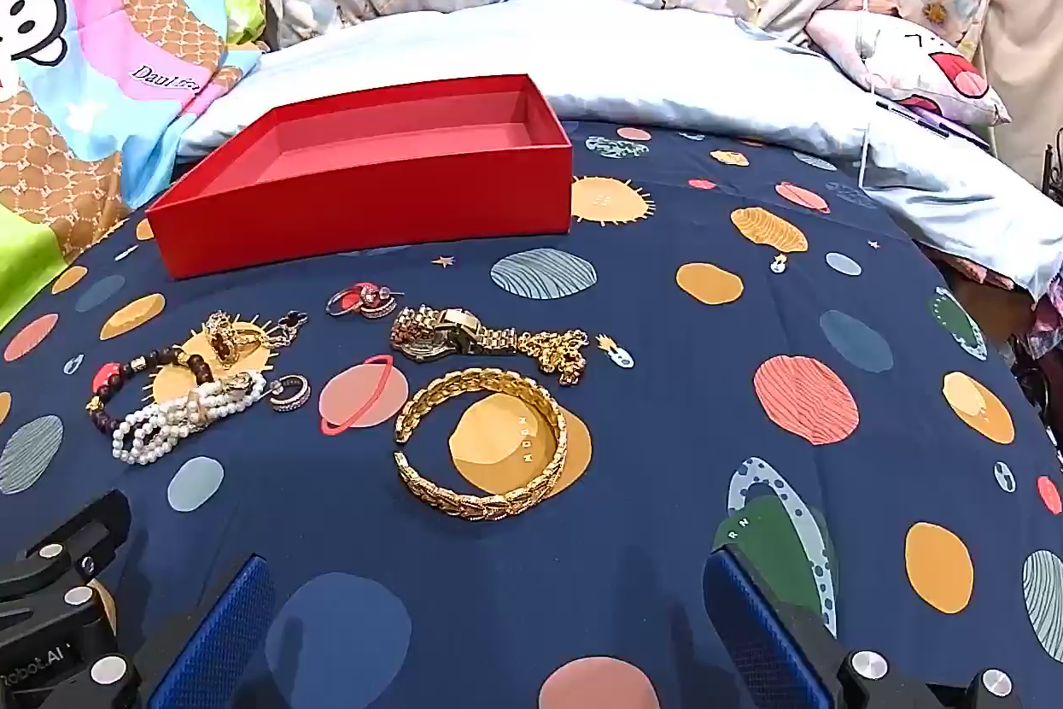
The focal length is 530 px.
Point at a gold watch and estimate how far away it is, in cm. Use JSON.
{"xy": [458, 334], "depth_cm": 20.4}
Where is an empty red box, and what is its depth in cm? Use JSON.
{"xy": [370, 192], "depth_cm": 24.6}
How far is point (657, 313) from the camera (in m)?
0.22
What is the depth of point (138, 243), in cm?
33.5
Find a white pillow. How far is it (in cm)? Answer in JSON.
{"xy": [659, 82], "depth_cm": 45.5}
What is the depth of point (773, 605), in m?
0.08
